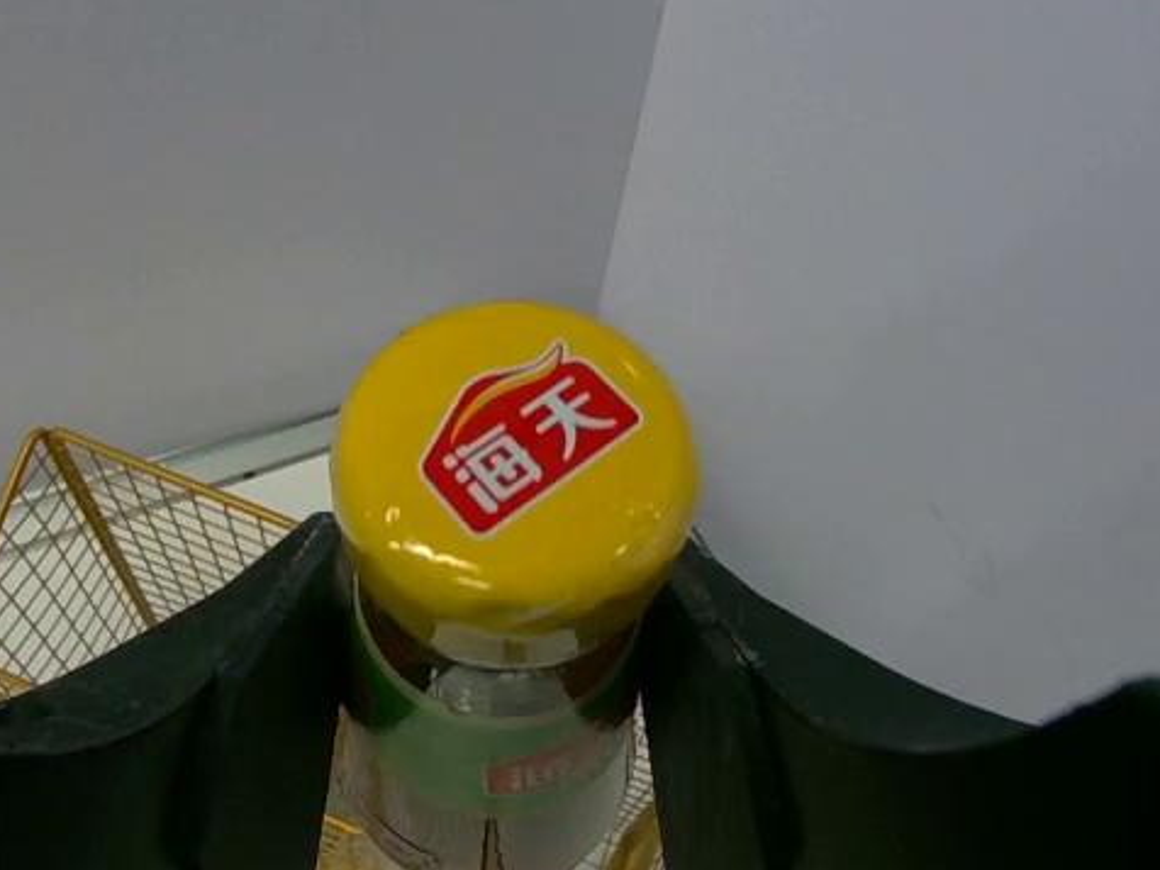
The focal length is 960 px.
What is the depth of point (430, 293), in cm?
59.5
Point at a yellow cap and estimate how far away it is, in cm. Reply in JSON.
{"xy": [515, 459], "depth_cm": 9.1}
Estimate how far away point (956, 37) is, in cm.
34.7
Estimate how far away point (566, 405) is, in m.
0.10
